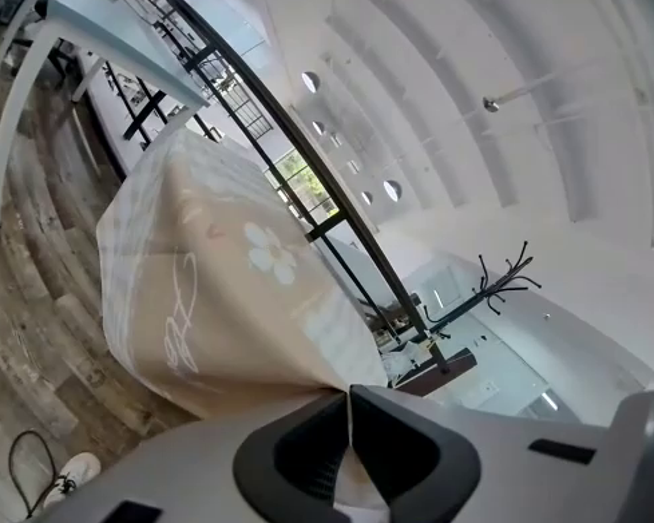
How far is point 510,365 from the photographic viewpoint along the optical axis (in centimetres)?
229.1

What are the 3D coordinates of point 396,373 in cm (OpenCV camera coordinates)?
(33.5, 54.6, 85.1)

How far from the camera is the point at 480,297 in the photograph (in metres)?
0.885

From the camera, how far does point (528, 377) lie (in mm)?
1906

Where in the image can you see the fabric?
(242, 286)

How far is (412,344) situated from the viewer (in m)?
0.890

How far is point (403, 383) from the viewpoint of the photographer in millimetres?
1515

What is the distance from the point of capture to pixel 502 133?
81.52 inches

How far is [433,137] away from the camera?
2.995 m

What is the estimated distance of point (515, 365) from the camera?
2.221 m

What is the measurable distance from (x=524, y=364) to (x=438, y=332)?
313.0 cm

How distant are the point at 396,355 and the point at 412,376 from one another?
0.929 m

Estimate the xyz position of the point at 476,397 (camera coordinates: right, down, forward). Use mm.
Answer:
(2448, 2201, 2320)
